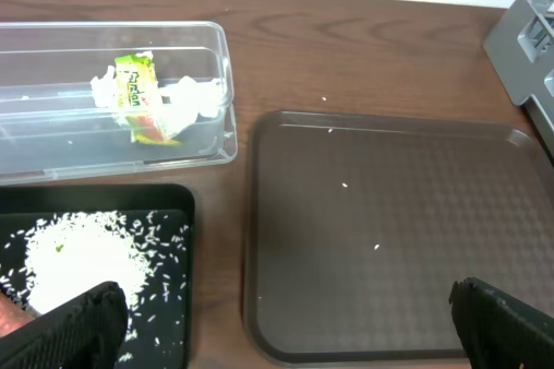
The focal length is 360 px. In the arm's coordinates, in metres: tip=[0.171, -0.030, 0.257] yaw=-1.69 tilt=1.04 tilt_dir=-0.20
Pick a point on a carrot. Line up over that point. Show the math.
Carrot: pixel (4, 316)
Spot straight below the gripper: below the picture
Error right in the picture ≈ -0.206 m
Error up in the picture ≈ 0.035 m
Picture right, in the arm's axes = (cos(yaw), sin(yaw)) = (cos(-1.69), sin(-1.69)) = (-0.119, -0.993)
Picture up, in the arm's axes = (-sin(yaw), cos(yaw)) = (0.993, -0.119)
Move = error right * picture right + error up * picture up = -0.206 * (-0.119, -0.993) + 0.035 * (0.993, -0.119) = (0.059, 0.200) m
New position = tip + move = (0.171, -0.030) + (0.059, 0.200) = (0.230, 0.170) m
Distance to move = sqrt(0.059^2 + 0.200^2) = 0.209 m
Already lined up (within 0.02 m)? 0.209 >= 0.02, so no
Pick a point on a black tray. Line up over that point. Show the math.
Black tray: pixel (435, 189)
Spot straight below the gripper: below the picture
Error right in the picture ≈ 0.227 m
Error up in the picture ≈ 0.206 m
Picture right, in the arm's axes = (cos(yaw), sin(yaw)) = (cos(-1.69), sin(-1.69)) = (-0.119, -0.993)
Picture up, in the arm's axes = (-sin(yaw), cos(yaw)) = (0.993, -0.119)
Move = error right * picture right + error up * picture up = 0.227 * (-0.119, -0.993) + 0.206 * (0.993, -0.119) = (0.178, -0.250) m
New position = tip + move = (0.171, -0.030) + (0.178, -0.250) = (0.349, -0.280) m
Distance to move = sqrt(0.178^2 + (-0.250)^2) = 0.307 m
Already lined up (within 0.02 m)? 0.307 >= 0.02, so no
